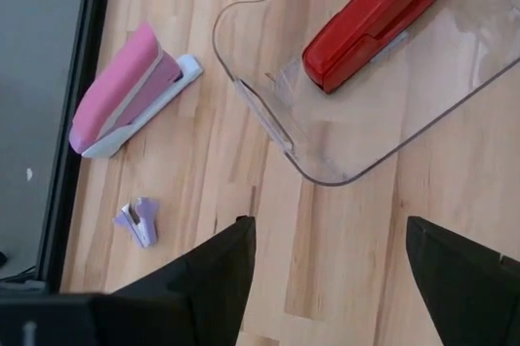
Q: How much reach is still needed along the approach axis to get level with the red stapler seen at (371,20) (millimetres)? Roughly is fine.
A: Looks like 204mm.
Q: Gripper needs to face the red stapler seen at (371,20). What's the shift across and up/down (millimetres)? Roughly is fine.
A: Approximately 46mm right and 91mm up.
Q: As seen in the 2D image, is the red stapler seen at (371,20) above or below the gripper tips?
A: The red stapler seen at (371,20) appears above the gripper tips in the 2D image.
